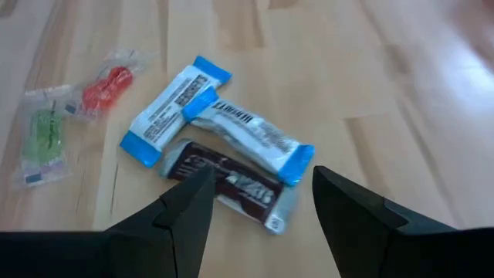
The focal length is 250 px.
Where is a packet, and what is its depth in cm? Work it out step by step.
Pixel: (158, 123)
Edge pixels: (132, 155), (212, 64)
Size in pixels = √((212 − 132)² + (155 − 64)²) = 121 px
Physical size ≈ 9.3 cm
Distance from the camera = focal length × physical size ÷ size in pixels = 250 × 9.3 ÷ 121 = 19.2 cm
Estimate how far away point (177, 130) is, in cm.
17.9
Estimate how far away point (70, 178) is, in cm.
17.2
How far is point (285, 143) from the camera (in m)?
0.165
